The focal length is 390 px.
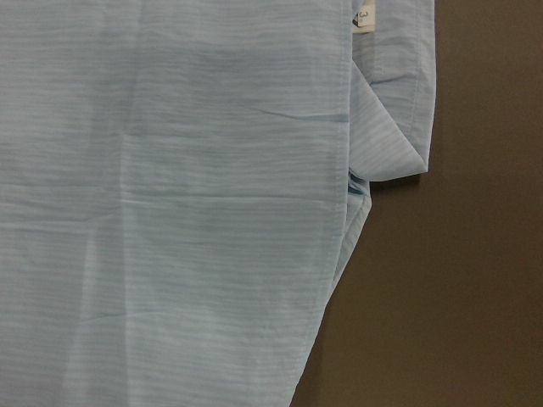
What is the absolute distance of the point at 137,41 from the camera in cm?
28.6

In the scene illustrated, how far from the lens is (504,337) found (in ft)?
0.820

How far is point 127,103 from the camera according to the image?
28.3 centimetres

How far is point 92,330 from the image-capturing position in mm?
265

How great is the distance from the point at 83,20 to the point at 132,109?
8.0cm

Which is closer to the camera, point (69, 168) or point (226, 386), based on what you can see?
point (226, 386)

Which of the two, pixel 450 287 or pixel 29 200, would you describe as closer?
pixel 450 287

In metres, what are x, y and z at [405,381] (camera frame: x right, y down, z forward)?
(0.085, 0.115, 0.252)

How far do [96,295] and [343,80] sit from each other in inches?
8.84

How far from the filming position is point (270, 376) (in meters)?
0.258

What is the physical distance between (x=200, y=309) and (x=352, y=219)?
4.65 inches

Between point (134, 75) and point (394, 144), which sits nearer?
point (394, 144)

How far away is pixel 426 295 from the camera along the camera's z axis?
0.256 meters

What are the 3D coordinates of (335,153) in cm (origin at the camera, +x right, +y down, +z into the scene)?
(4.2, -3.3, 26.3)

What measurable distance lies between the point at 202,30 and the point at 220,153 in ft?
0.300

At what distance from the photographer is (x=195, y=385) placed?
25.5cm

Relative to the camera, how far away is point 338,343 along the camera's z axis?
0.846ft

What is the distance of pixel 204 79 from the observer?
0.280m

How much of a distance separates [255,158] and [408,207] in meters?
0.108

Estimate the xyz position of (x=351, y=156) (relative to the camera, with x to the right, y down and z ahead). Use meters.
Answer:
(0.053, -0.030, 0.260)

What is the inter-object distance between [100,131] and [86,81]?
0.040 m
